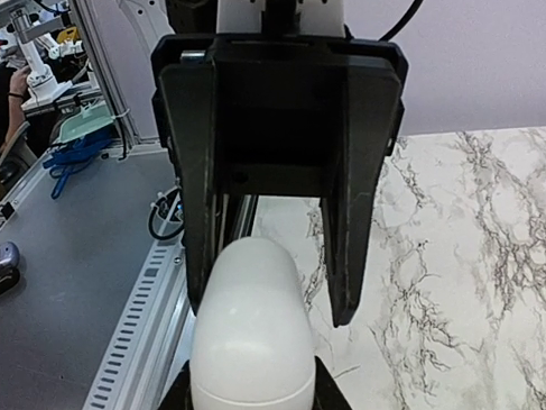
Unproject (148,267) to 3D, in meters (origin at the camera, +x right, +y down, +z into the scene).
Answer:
(-0.165, 0.085, 0.495)

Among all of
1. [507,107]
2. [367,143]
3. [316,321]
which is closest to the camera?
[367,143]

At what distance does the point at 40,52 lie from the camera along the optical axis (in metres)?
1.07

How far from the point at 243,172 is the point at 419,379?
28.0 cm

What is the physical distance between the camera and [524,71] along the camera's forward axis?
1.914ft

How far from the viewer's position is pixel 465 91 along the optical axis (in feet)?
2.06

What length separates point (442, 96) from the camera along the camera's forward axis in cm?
63.8

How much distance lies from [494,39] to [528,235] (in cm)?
35.7

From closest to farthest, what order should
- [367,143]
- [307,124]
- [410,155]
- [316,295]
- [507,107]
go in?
1. [367,143]
2. [307,124]
3. [316,295]
4. [410,155]
5. [507,107]

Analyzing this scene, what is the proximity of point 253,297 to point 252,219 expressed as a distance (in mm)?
446

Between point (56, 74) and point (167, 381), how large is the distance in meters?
1.27

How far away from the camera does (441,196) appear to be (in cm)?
50.4

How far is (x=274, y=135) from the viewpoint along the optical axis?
0.16 m

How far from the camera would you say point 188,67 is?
12.4cm

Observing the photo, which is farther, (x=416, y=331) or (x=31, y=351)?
(x=31, y=351)

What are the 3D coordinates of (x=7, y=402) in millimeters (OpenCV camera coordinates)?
(-312, 245, 347)

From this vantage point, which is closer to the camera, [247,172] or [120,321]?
[247,172]

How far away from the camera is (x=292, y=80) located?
0.13 metres

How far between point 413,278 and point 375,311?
0.206ft

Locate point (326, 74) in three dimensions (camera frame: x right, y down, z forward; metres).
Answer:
(0.019, -0.045, 0.130)

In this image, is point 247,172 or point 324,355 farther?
point 324,355

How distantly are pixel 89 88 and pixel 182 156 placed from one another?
3.994 ft

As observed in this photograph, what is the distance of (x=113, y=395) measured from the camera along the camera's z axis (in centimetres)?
35.4
